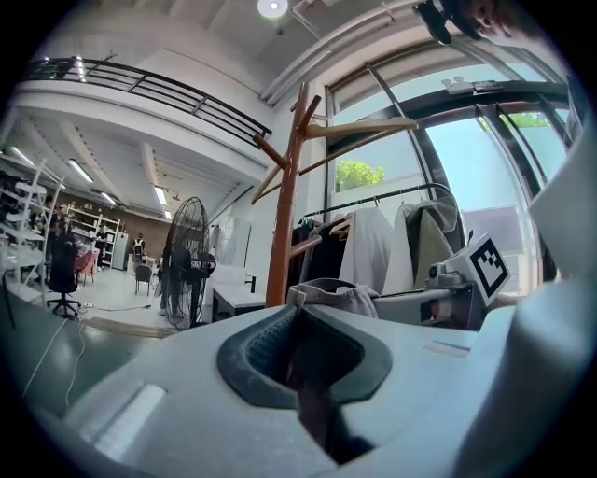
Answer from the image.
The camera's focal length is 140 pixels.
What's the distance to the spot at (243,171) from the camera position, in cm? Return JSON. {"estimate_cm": 186.9}
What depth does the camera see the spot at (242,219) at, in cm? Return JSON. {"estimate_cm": 191.3}
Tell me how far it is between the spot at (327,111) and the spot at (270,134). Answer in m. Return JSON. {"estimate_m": 1.242}
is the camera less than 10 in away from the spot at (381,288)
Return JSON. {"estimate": false}
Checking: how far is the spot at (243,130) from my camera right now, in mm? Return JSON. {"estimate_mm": 2063}
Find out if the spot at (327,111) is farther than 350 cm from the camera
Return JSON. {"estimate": false}
